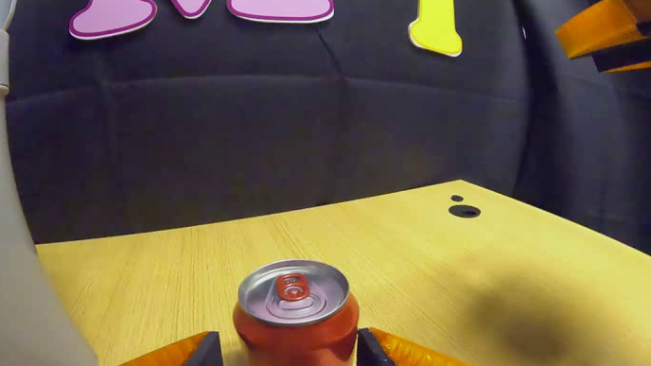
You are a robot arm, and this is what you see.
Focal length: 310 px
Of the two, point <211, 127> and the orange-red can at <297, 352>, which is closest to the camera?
the orange-red can at <297, 352>

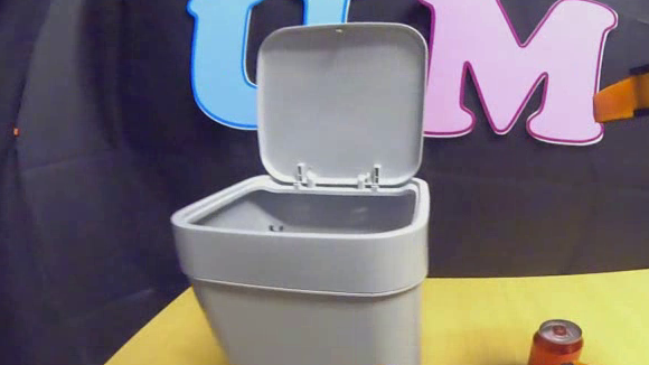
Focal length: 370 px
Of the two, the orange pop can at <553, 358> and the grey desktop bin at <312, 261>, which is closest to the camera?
the grey desktop bin

